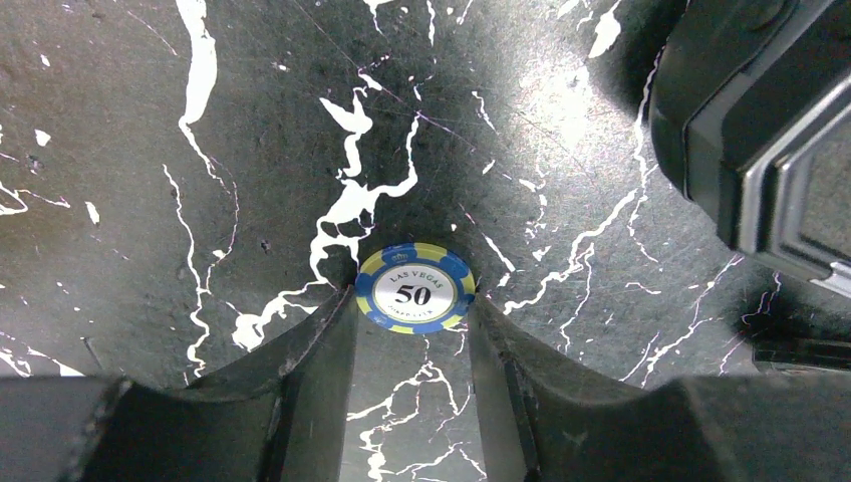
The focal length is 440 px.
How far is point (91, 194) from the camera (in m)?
0.124
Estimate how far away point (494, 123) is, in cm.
11.0
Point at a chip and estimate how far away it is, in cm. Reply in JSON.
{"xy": [414, 283], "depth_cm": 14.0}
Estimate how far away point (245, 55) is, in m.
0.100
